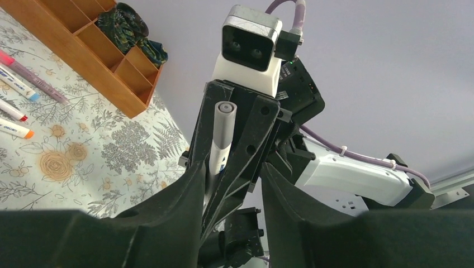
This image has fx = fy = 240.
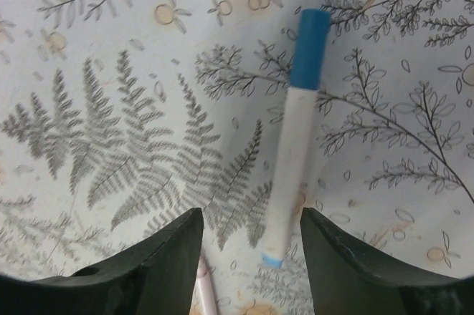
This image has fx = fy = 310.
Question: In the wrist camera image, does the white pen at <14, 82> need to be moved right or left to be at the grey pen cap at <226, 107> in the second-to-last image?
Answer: Right.

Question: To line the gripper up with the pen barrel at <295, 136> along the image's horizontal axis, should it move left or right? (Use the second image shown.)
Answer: Right.

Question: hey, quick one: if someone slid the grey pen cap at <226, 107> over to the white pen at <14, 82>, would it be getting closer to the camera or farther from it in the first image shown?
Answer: Farther.

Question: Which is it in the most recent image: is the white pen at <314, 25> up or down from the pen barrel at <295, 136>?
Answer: Up.

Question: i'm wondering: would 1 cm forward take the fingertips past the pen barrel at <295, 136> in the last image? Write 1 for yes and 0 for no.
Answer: 0

